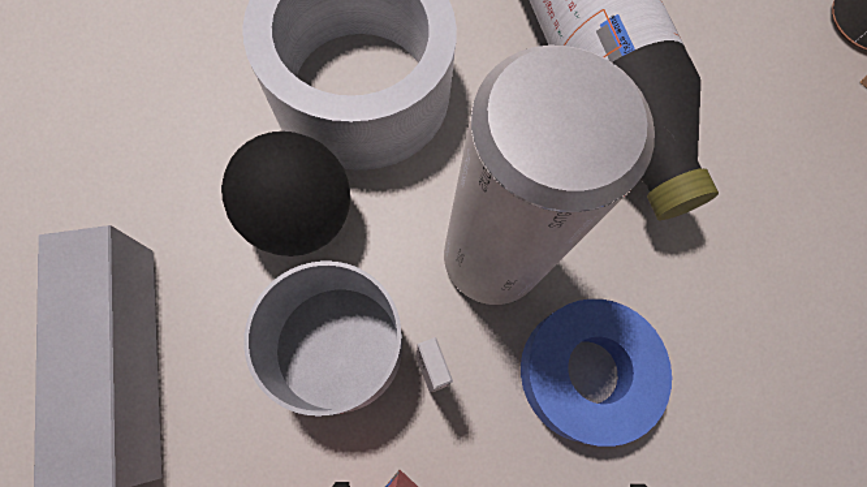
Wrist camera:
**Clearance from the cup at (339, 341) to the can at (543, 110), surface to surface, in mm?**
34 millimetres

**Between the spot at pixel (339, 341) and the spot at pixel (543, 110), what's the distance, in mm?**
157 millimetres

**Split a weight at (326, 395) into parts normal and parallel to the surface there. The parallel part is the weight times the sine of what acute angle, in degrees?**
0°

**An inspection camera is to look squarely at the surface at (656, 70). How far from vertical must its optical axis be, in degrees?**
10°

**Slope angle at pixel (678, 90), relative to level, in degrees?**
25°

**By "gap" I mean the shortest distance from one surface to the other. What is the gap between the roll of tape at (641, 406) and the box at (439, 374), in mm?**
39 millimetres

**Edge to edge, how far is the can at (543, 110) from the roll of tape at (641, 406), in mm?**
16 millimetres

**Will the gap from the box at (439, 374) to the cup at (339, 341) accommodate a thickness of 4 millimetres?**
yes

